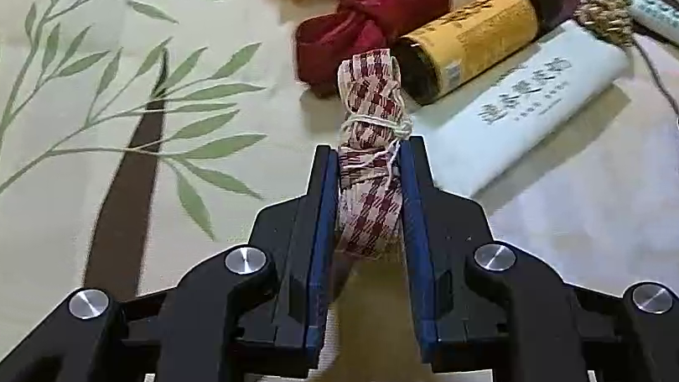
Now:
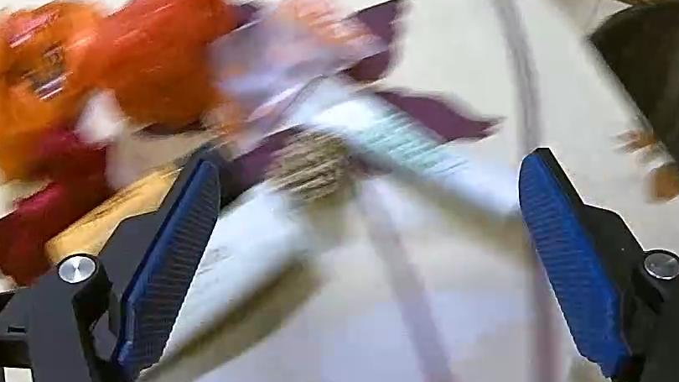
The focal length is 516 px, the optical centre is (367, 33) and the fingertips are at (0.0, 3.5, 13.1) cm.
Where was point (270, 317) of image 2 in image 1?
[597, 123]
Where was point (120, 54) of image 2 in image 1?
out of view
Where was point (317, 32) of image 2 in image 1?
out of view
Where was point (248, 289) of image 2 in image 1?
[586, 96]
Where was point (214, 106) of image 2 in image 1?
out of view
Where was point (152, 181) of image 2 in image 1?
out of view
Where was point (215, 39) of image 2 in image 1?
out of view
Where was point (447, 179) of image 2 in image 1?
out of view
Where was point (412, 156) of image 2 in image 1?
[676, 23]
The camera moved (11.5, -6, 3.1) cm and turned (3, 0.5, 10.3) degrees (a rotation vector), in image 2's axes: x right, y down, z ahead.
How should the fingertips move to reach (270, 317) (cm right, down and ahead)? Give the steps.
In image 1: (597, 123)
Lens distortion: too large to triangulate
Depth by eye: about 13.9 cm
Right of the camera: about -3.0 cm
Down from the camera: about 8.7 cm
From the fingertips = (right, down, depth) - fingertips = (-3.0, 8.7, 13.9) - (0.0, 3.5, 13.1) = (-3.0, 5.2, 0.8) cm
Is that point where the fingertips would close? no
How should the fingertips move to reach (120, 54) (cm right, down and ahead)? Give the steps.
In image 1: out of view, so can't triangulate
Depth by eye: about 17.3 cm
Right of the camera: about -9.0 cm
Down from the camera: about 0.7 cm
From the fingertips = (right, down, depth) - fingertips = (-9.0, 0.7, 17.3) - (0.0, 3.5, 13.1) = (-9.0, -2.8, 4.2) cm
Is that point where the fingertips would close? no
